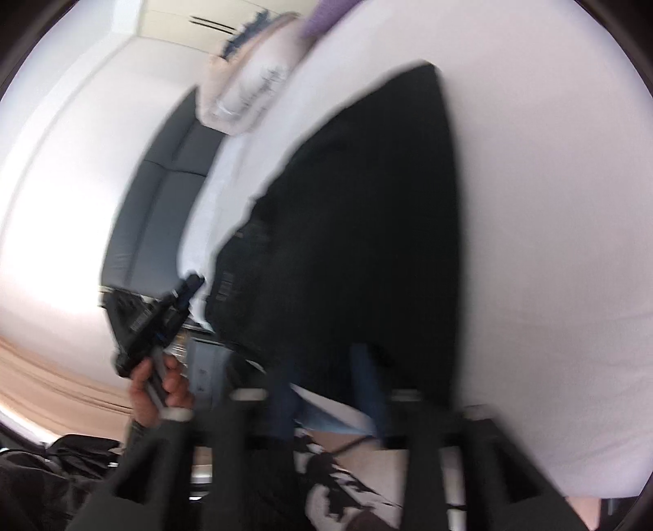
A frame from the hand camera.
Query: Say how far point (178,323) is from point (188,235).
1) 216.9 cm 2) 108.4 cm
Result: 2
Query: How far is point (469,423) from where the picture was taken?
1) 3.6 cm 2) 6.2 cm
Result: 2
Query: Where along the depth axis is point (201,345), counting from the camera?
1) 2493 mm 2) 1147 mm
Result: 2
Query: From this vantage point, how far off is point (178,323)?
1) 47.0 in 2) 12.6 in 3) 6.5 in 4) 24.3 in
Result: 2
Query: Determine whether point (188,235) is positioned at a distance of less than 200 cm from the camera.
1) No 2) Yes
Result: 2
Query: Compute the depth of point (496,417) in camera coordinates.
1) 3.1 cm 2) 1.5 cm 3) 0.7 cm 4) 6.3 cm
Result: 4
